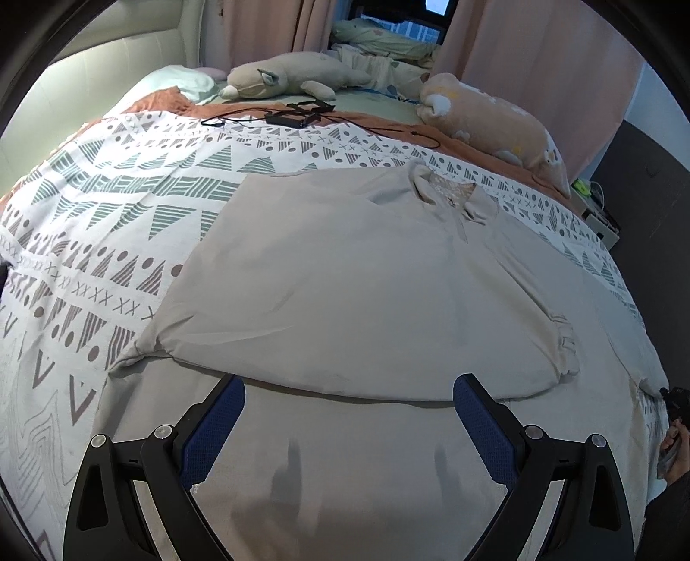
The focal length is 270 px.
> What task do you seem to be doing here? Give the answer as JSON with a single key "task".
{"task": "folding a garment on a bed"}
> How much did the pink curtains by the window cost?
Can't tell from a photo.
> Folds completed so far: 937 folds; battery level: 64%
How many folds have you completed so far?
You have completed 937 folds so far.
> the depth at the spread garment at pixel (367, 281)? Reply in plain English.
It's 26.1 cm away.
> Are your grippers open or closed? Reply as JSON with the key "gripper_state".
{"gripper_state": "open"}
